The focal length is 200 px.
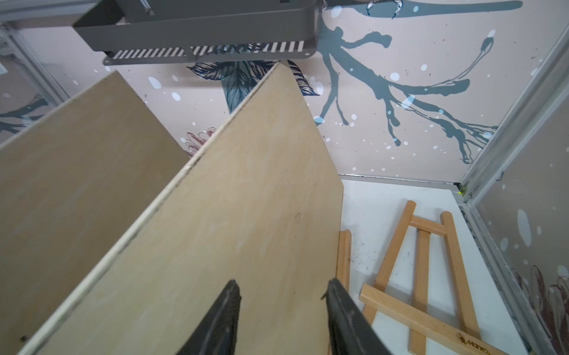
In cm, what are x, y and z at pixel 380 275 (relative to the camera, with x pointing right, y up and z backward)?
(18.1, -17.3, -36.8)

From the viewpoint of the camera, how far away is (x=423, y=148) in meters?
0.509

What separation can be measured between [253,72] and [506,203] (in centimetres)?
63.4

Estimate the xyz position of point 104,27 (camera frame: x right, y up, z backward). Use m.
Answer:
(-0.280, 0.216, -0.311)

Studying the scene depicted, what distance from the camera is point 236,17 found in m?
0.266

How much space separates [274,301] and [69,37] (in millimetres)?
771

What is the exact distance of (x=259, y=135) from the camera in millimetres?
229

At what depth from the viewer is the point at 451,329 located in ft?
0.944

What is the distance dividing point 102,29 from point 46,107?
53.9 cm

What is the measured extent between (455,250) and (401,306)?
0.170 m

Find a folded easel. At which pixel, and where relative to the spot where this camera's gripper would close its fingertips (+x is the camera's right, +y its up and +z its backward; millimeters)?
(421, 261), offset (269, -105, -292)

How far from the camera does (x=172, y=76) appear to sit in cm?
53.4

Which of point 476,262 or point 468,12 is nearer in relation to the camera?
point 468,12

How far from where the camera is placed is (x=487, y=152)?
0.463 metres

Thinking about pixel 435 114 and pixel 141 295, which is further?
pixel 435 114

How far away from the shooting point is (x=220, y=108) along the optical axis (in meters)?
0.566

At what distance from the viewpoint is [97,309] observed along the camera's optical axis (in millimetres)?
95

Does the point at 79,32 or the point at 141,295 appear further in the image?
the point at 79,32
